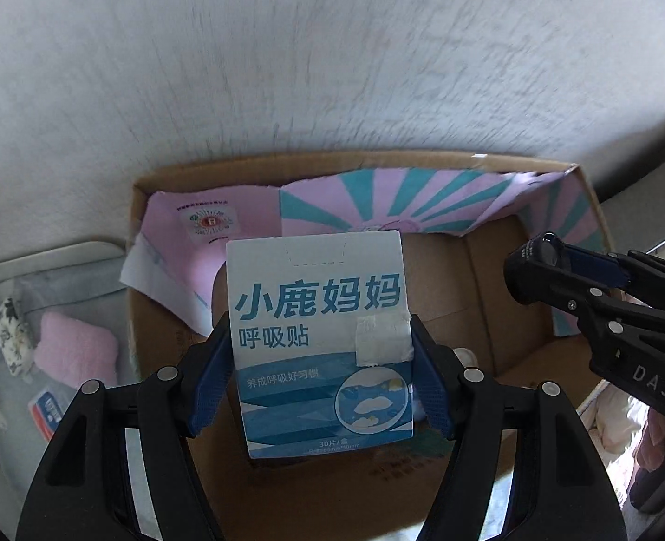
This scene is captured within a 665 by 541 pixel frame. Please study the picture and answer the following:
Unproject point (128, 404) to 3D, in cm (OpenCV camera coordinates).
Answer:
(-5.8, 3.9, 6.0)

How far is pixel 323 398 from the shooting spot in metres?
0.09

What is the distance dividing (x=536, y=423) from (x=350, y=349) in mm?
66

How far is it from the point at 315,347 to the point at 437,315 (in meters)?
0.15

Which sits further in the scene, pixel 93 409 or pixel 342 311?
pixel 342 311

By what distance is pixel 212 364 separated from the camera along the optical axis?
79 millimetres

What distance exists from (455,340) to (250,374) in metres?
0.18

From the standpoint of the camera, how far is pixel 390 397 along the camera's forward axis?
3.71 inches

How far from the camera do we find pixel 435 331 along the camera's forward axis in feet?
0.70

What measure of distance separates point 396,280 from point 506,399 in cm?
5.6

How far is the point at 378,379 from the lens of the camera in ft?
0.31

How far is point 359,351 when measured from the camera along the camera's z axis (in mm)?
95

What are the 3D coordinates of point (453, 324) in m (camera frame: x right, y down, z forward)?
(0.101, 0.045, 0.219)

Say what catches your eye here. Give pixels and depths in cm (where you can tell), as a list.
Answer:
- clear bag [6,333]
- open cardboard box [498,286]: 23.4 cm

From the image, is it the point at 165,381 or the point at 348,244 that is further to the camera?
the point at 348,244

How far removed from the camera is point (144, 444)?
4.5 centimetres

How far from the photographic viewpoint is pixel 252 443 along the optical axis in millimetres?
87
